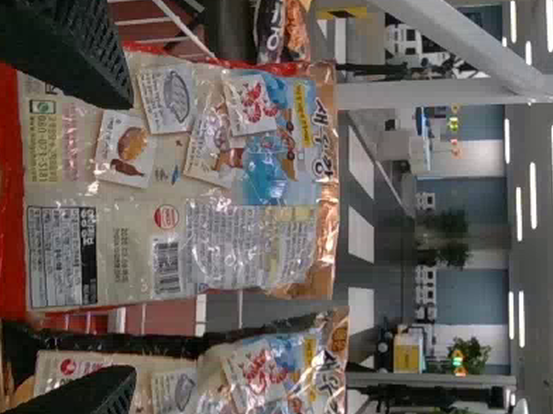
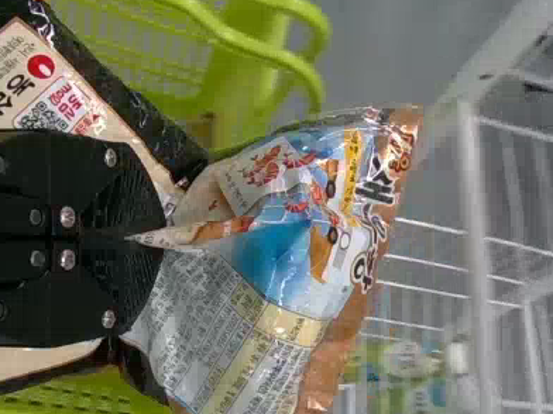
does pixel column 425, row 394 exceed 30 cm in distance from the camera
yes

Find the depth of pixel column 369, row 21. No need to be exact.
177 cm

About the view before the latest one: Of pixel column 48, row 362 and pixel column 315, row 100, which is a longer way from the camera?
pixel column 315, row 100

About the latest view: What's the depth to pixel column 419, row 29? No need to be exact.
181 cm

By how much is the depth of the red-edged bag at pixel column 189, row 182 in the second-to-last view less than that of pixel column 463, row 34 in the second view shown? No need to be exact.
152 cm

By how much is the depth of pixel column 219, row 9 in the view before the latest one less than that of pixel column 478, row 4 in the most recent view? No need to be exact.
85 cm

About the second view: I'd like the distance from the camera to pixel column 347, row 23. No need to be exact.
174 cm

